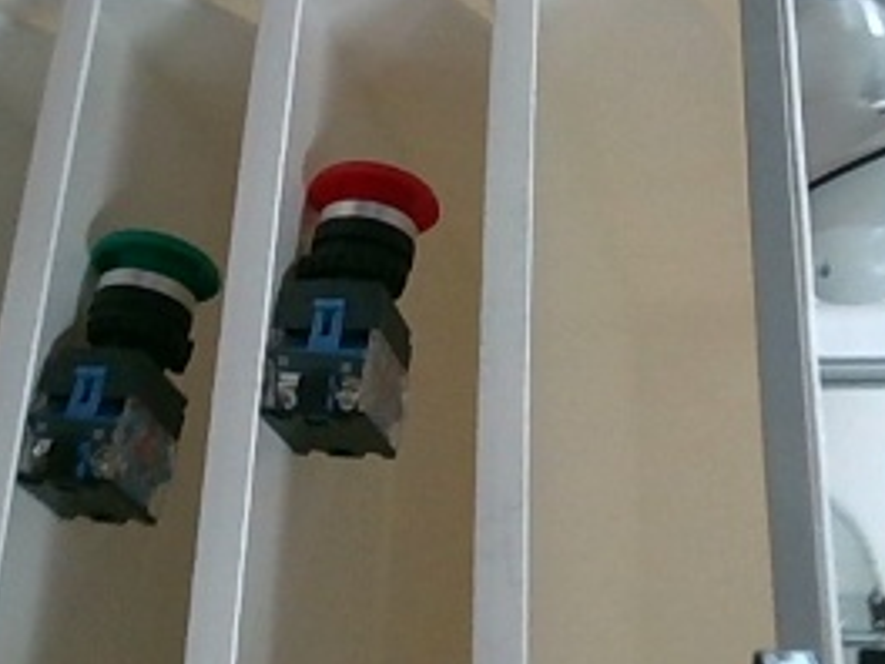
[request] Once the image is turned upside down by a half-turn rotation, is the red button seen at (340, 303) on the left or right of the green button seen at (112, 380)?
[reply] left
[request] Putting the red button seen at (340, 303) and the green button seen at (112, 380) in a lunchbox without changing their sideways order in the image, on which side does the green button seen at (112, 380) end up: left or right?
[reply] left
